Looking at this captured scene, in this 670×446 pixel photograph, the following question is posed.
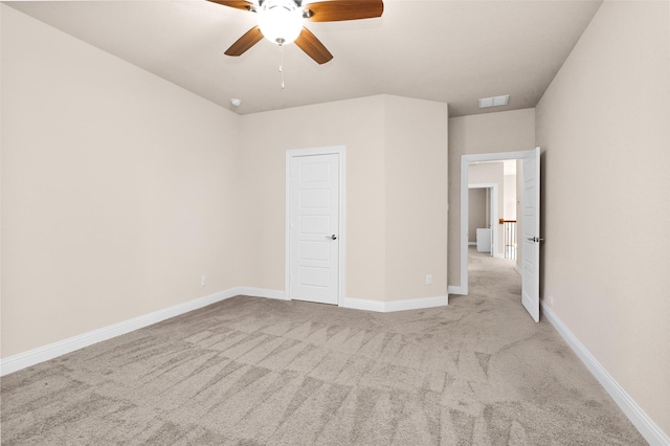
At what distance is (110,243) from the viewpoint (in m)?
3.08

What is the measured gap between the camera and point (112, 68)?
3080mm

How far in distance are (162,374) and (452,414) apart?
6.91ft

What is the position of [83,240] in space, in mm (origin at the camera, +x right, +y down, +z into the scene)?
(-2317, 159, 2854)

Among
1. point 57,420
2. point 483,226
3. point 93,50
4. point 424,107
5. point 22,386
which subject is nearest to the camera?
point 57,420

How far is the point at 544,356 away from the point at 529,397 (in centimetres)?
80

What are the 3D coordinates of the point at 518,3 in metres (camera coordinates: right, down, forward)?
(1.35, -1.62, 2.29)

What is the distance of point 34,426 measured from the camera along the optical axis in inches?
70.5

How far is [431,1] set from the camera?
2252mm

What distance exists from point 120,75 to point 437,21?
3072 mm

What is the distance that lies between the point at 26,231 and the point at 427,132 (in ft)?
14.1

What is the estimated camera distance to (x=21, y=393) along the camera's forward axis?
2.12 meters

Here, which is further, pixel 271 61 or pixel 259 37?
pixel 271 61

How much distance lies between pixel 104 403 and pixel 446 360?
251cm

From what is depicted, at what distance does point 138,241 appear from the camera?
11.0ft

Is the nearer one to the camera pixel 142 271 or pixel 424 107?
pixel 142 271

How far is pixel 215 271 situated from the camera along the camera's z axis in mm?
4410

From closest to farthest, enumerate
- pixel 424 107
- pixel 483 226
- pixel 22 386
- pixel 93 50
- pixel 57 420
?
1. pixel 57 420
2. pixel 22 386
3. pixel 93 50
4. pixel 424 107
5. pixel 483 226

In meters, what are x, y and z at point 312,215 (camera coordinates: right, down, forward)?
(-0.32, -0.11, 4.42)

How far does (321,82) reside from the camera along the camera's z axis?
3627 mm

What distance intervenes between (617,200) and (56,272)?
171 inches

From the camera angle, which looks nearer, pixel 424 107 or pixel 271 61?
pixel 271 61

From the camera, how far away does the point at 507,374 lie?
2387 mm
